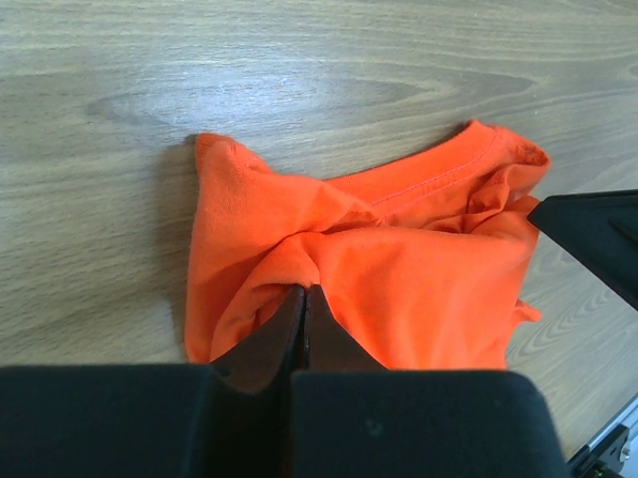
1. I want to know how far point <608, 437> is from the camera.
around 50.8 cm
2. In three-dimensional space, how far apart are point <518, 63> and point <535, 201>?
around 9.0 cm
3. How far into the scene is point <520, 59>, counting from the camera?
around 26.1 cm
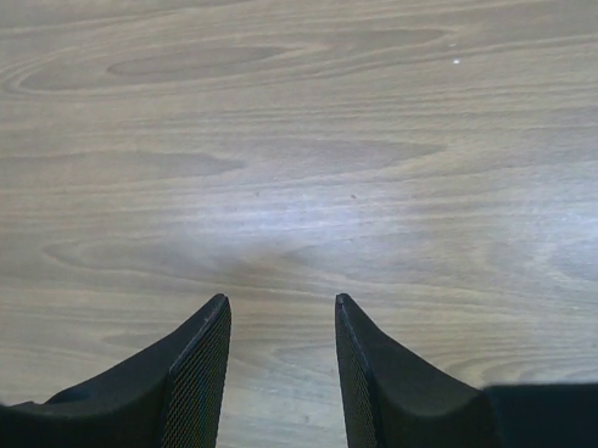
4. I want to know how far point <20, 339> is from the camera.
around 39.7 cm
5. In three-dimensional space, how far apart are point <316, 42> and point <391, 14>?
around 5.2 cm
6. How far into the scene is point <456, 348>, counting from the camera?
around 28.0 cm
